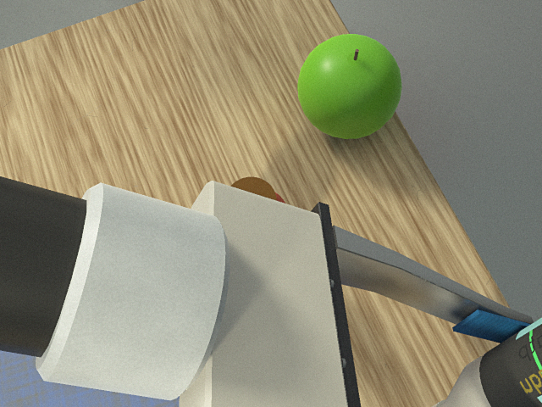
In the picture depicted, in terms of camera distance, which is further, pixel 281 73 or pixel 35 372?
pixel 281 73

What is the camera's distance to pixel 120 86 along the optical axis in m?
0.50

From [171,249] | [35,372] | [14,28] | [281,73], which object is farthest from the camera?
[14,28]

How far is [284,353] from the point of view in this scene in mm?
199

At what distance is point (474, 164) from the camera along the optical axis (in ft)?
3.96

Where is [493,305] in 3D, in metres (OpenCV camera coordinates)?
(0.106, 0.049, 0.280)

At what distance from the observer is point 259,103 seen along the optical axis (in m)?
0.49

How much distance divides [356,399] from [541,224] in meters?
1.08

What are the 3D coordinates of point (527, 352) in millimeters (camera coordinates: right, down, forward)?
(113, 65, 258)

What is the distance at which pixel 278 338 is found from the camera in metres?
0.20

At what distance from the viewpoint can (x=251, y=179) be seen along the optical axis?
0.34 meters

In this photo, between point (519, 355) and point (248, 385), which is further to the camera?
point (519, 355)

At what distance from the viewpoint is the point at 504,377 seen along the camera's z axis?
0.870 feet

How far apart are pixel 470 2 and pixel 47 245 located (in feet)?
4.55

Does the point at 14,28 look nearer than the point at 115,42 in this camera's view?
No

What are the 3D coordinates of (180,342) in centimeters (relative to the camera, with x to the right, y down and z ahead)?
(-2.7, 4.1, 17.4)

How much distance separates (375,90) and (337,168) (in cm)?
7.6

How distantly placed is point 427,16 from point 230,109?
3.284 feet

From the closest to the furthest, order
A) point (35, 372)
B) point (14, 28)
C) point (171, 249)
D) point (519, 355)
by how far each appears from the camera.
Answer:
point (171, 249)
point (519, 355)
point (35, 372)
point (14, 28)

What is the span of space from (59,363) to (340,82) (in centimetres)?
30.4

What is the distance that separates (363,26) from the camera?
1334 millimetres

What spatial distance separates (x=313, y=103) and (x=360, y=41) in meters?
0.06

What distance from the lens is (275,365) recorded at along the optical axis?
0.637 feet
